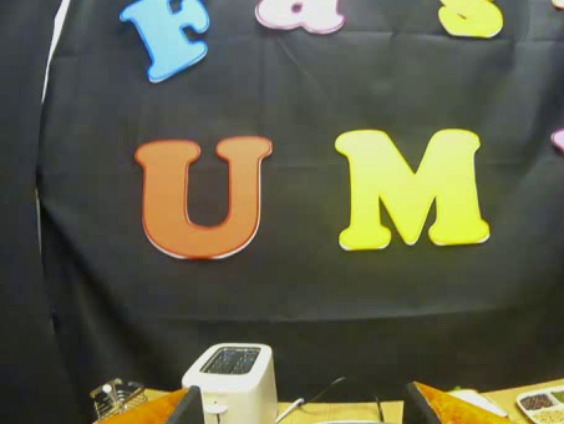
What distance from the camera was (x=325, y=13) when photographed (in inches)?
34.70

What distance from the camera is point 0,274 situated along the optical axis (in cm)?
69.7

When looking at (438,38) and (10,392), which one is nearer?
(10,392)

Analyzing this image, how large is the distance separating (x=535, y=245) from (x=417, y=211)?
0.972 ft

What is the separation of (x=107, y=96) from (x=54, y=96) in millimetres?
168

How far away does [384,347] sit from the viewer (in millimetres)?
780

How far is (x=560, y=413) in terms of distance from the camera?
1.577ft

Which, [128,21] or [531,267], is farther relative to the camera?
[128,21]

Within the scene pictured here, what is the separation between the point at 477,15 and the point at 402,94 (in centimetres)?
37.6

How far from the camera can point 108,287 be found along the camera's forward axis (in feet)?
2.745

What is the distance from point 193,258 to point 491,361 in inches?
28.06

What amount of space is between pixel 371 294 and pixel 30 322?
77.0cm

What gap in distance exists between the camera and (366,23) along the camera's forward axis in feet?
2.851

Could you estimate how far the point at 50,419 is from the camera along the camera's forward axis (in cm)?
70.4

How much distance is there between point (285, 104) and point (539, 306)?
78.3cm

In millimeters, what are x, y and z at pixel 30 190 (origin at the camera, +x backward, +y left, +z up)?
(-800, 591, 61)

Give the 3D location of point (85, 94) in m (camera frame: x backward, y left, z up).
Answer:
(-0.886, 0.504, 0.338)

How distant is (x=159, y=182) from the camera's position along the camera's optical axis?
863mm

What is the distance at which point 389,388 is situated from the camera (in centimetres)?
76.6

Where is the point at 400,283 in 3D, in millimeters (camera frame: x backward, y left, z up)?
(-799, -248, -171)
